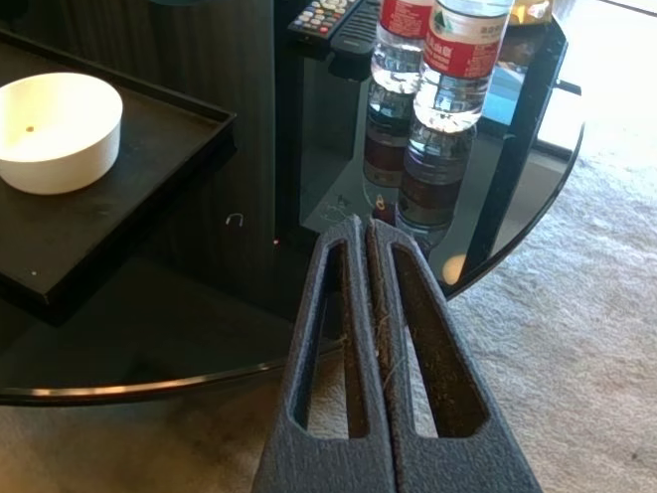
Operator: What distance separates the dish at pixel (45, 131) from the camera?
1: 1.01 m
2: 0.56 m
Robot: 2
Operator: Find the distance between the point at (651, 97) and the camera.
1: 0.52 m
2: 2.36 m
3: 0.86 m
4: 1.42 m
Robot: 4
Operator: Hey, which is nearer the camera, the point at (292, 0) or the point at (461, 54)?
1: the point at (292, 0)
2: the point at (461, 54)
Robot: 2
Operator: What distance separates the point at (626, 375) from the camera?
1: 0.33 m
2: 0.94 m
3: 1.57 m
4: 0.56 m
Robot: 2
Operator: camera distance: the point at (209, 337) less than the point at (272, 151)?
1: No
2: Yes
Robot: 2
